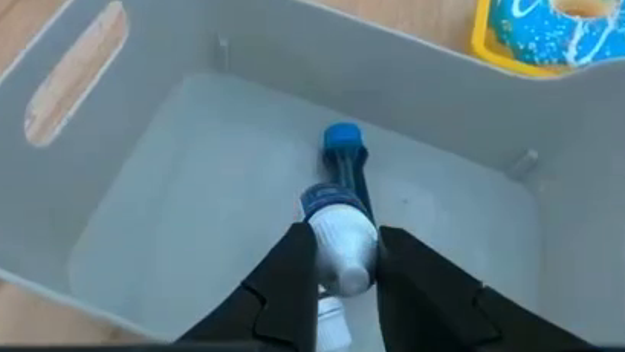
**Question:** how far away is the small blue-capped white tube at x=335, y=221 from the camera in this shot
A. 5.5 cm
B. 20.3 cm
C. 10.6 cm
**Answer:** C

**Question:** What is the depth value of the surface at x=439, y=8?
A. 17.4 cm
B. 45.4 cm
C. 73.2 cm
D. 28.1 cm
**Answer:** D

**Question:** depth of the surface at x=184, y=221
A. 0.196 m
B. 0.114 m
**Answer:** A

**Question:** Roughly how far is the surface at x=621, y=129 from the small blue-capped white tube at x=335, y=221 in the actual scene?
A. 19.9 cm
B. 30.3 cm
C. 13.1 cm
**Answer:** C

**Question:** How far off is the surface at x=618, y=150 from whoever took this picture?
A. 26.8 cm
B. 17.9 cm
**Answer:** B

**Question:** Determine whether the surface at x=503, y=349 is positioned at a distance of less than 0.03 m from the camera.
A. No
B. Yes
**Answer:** A

